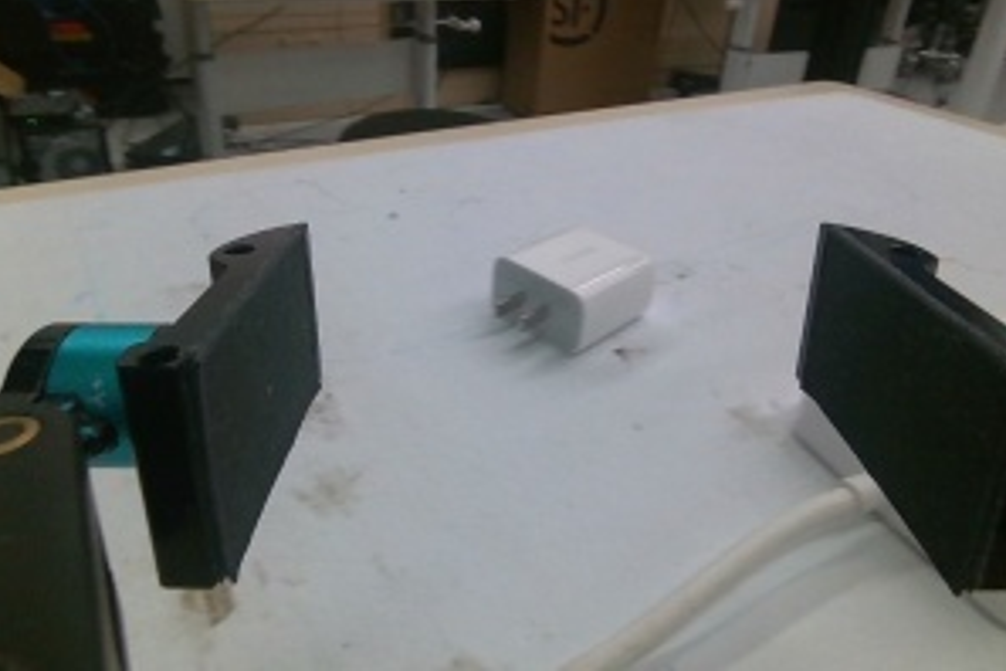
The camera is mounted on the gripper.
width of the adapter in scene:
6 cm
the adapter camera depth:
27 cm
